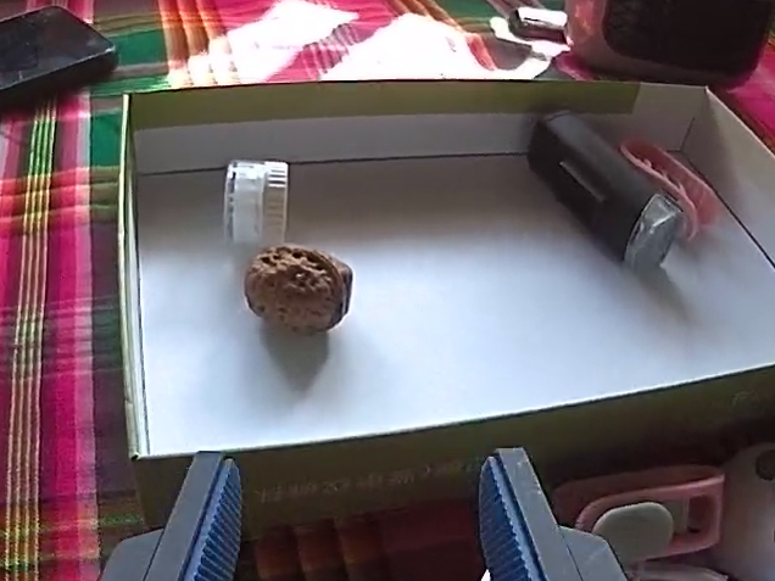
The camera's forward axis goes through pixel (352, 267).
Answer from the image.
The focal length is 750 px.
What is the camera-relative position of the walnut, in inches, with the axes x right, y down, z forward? (-0.6, 0.1, 7.9)
